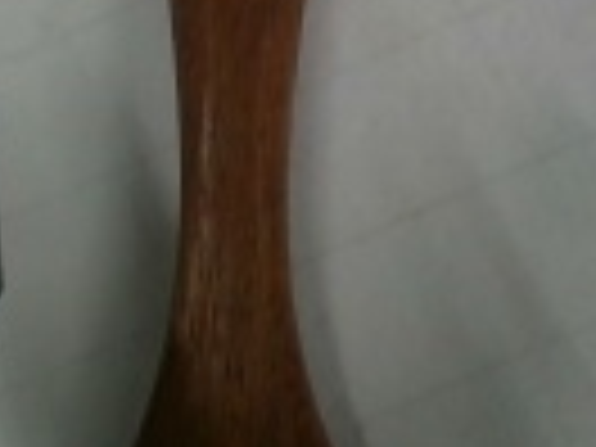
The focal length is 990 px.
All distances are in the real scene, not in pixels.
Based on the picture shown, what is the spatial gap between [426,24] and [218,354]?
0.172 feet

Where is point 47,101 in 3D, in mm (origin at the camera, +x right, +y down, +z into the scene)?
(-32, -16, 123)

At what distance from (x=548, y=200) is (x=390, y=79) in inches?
0.93

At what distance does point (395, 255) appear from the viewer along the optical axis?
0.119 meters

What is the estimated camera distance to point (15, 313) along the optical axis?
12.0 cm

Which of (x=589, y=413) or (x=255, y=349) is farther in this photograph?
(x=589, y=413)

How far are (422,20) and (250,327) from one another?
0.161ft

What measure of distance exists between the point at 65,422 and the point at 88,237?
0.022 meters

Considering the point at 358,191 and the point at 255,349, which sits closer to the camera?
the point at 255,349

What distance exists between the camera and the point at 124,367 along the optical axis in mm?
119

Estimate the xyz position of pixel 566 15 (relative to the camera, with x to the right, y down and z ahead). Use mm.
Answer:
(33, -26, 122)

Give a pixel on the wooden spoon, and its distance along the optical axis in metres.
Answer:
[232, 133], 0.101 metres

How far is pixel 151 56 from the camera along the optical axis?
12.3 cm

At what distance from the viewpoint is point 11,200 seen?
12.2 centimetres

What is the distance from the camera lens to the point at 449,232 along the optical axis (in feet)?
0.390

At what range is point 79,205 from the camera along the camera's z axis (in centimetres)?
12.1

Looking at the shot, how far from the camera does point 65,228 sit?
0.397ft
